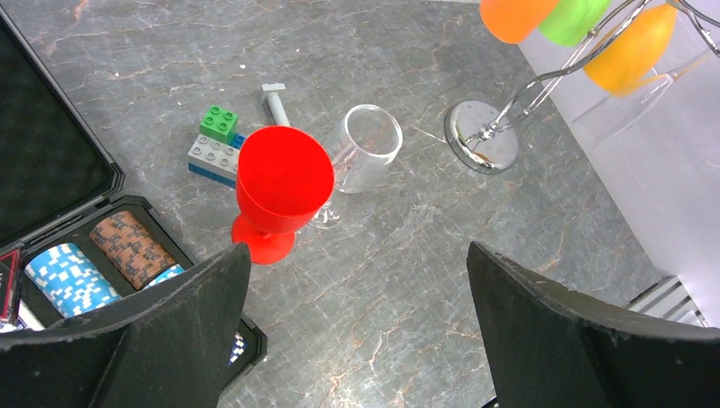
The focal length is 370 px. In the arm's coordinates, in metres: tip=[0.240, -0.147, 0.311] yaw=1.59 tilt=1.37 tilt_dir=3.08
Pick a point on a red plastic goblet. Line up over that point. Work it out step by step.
Red plastic goblet: pixel (286, 178)
Going straight down, the gripper lands at: (267, 339)
Gap right in the image ~ -0.010 m (as if seen from straight overhead; perspective puts the point's pixel right of the landing spot)
Gap up in the image ~ 0.137 m
Image right, in the arm's axes = (cos(yaw), sin(yaw)) = (cos(1.59), sin(1.59)) = (-0.019, 1.000)
Image up, in the arm's axes = (-sin(yaw), cos(yaw)) = (-1.000, -0.019)
Move = gap right * image right + gap up * image up = -0.010 * (-0.019, 1.000) + 0.137 * (-1.000, -0.019) = (-0.137, -0.013) m
New position = tip + move = (0.240, -0.147) + (-0.137, -0.013) = (0.103, -0.160) m
Length of the move = sqrt((-0.137)**2 + (-0.013)**2) = 0.138 m
Already lined up (within 0.02 m)? 0.138 >= 0.02, so no
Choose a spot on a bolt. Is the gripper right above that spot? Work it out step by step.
Bolt: pixel (271, 88)
Going straight down, the gripper lands at: (267, 339)
Gap right in the image ~ -0.035 m
Gap up in the image ~ 0.315 m
Image right, in the arm's axes = (cos(yaw), sin(yaw)) = (cos(1.59), sin(1.59)) = (-0.019, 1.000)
Image up, in the arm's axes = (-sin(yaw), cos(yaw)) = (-1.000, -0.019)
Move = gap right * image right + gap up * image up = -0.035 * (-0.019, 1.000) + 0.315 * (-1.000, -0.019) = (-0.314, -0.041) m
New position = tip + move = (0.240, -0.147) + (-0.314, -0.041) = (-0.074, -0.188) m
Length of the move = sqrt((-0.314)**2 + (-0.041)**2) = 0.317 m
Lined up (within 0.02 m)? 0.317 >= 0.02, so no
